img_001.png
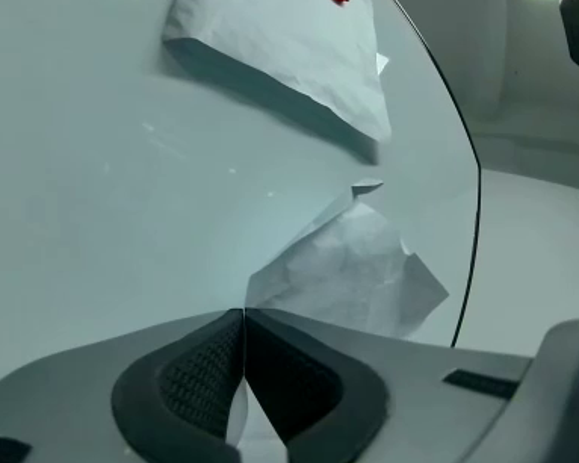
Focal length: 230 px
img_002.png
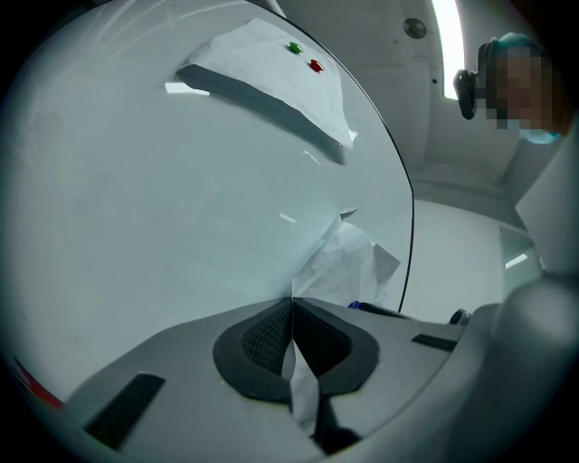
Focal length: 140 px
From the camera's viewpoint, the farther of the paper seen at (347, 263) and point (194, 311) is the paper seen at (347, 263).
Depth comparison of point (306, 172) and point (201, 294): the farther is point (306, 172).
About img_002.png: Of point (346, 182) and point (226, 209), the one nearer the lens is point (226, 209).
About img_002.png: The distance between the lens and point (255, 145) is 92 millimeters.
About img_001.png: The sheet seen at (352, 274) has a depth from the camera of 171 millimeters.
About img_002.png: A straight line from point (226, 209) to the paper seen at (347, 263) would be 133 millimeters long.
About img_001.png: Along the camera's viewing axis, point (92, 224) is 77 millimeters out.
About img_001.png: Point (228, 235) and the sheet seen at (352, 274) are 98 millimeters apart.
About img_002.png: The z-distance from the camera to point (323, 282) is 130 millimeters.
